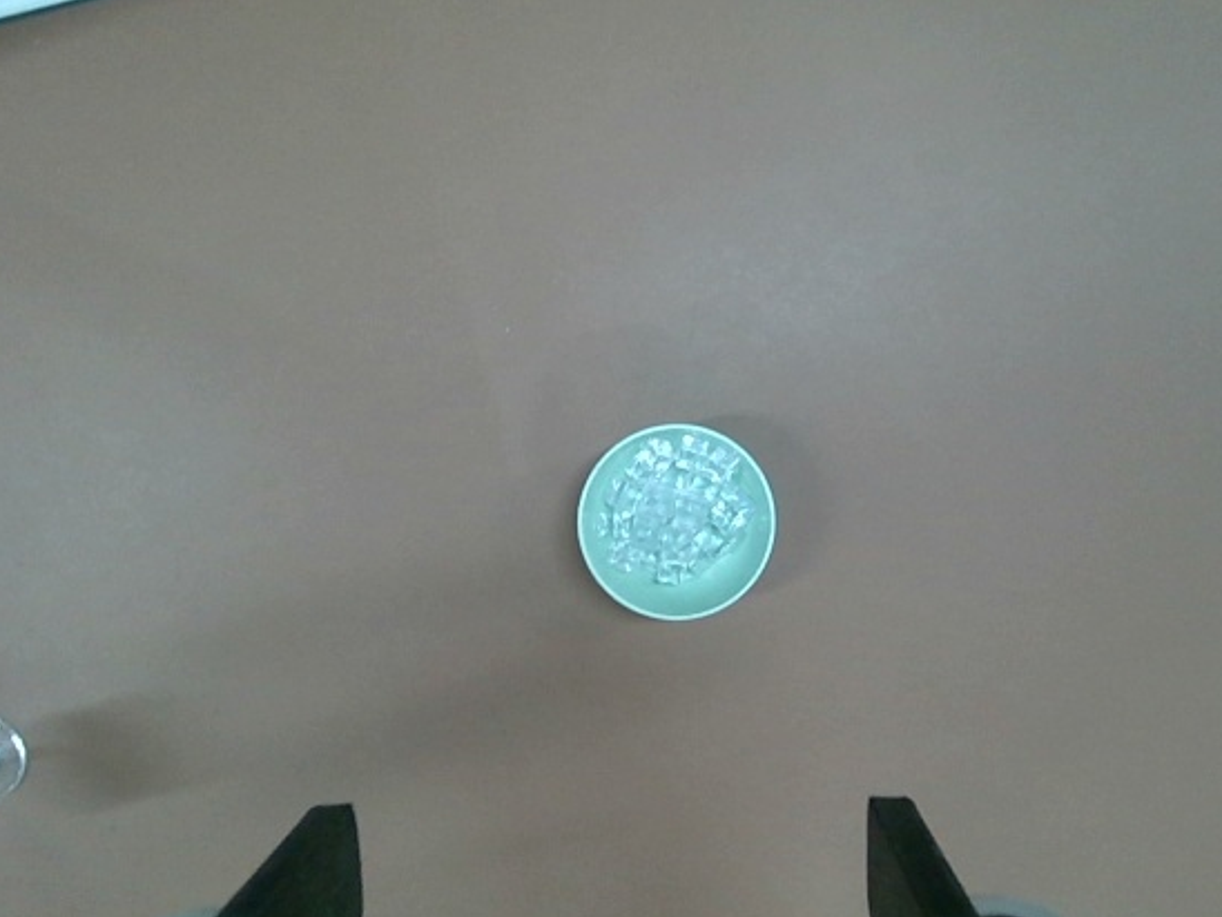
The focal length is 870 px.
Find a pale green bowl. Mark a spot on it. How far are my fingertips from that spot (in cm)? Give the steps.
Where the fingertips would meet: pixel (614, 815), depth ~ 16.4 cm
Pale green bowl: pixel (614, 570), depth ~ 61.1 cm
Forward = object depth - fingertip depth = 61.1 - 16.4 = 44.7 cm
Right of the fingertips ~ -3.0 cm
Down from the fingertips ~ -1.1 cm
Straight-line distance = sqrt(forward**2 + right**2 + down**2) = sqrt(44.7**2 + (-3.0)**2 + (-1.1)**2) = 44.8 cm
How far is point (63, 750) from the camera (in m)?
0.661
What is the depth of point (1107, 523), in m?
0.644
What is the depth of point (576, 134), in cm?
60.9
